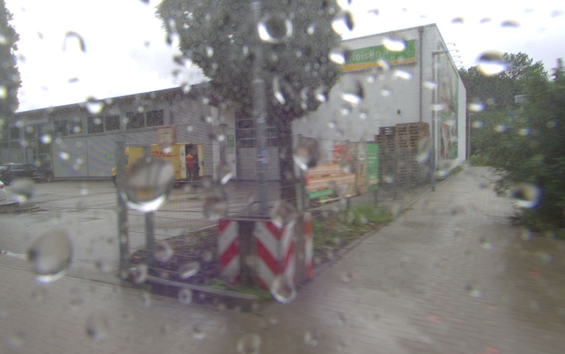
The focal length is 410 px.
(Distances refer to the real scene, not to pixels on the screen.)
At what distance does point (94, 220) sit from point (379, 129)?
57.1 ft

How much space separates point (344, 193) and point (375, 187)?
8.34 feet

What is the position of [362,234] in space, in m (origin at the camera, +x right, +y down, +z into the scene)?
(1.41, 1.00, 7.42)

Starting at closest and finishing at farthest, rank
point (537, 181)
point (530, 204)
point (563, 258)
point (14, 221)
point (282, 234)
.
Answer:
point (282, 234), point (563, 258), point (537, 181), point (530, 204), point (14, 221)

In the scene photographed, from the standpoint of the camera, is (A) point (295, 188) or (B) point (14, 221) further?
(B) point (14, 221)

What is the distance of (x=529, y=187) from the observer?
24.7ft

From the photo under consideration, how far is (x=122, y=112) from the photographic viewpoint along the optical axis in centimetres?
3385

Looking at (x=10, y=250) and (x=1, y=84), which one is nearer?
(x=10, y=250)

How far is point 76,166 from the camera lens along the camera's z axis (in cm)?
3683

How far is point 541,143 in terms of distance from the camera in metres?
8.21

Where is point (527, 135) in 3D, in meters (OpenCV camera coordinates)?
(5.10, -0.82, 8.98)

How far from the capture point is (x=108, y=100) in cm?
3332

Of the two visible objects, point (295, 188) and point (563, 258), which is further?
point (295, 188)

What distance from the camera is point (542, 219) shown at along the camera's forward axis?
792 cm

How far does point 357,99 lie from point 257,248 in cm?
2150

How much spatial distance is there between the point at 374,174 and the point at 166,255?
706 centimetres

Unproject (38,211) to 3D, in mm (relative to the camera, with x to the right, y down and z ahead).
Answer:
(-9780, 1298, 15551)

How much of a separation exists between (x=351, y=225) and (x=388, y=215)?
1788 millimetres

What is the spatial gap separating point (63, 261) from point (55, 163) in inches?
1469

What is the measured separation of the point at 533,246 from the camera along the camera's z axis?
7.06 m

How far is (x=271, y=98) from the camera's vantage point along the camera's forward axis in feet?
25.0

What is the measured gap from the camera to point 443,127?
2501 cm

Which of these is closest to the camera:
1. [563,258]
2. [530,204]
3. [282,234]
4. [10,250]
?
[282,234]
